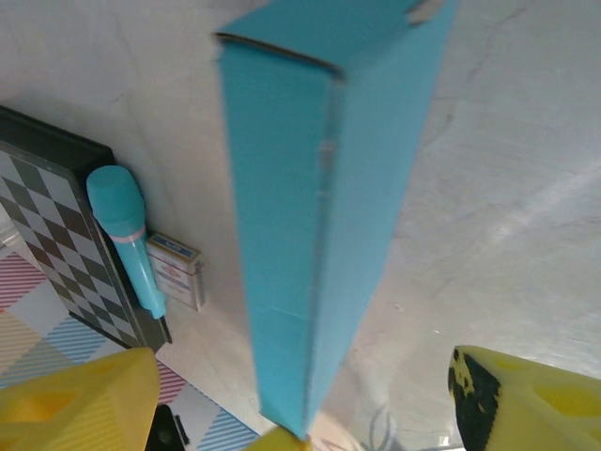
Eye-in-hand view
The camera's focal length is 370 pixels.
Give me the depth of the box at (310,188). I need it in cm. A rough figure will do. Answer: Close to 8 cm.
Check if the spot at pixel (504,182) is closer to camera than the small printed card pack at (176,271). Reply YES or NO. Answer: YES
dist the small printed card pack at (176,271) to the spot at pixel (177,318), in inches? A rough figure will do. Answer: My estimate is 6 in.
